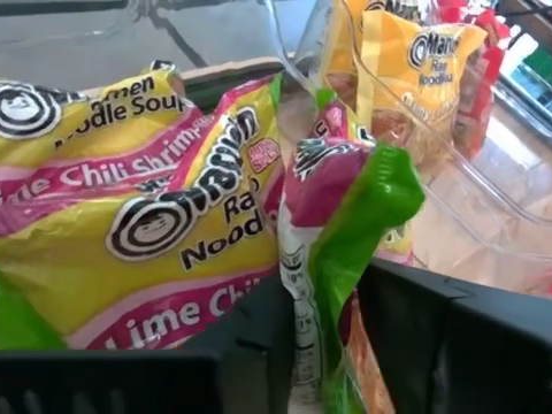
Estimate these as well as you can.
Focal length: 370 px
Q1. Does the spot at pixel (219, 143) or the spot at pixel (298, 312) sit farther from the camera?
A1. The spot at pixel (219, 143).

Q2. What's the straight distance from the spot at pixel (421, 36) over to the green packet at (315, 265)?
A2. Roughly 235 mm.

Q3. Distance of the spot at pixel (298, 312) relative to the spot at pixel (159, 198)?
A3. Roughly 50 mm.

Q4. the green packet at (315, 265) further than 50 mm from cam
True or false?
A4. True.

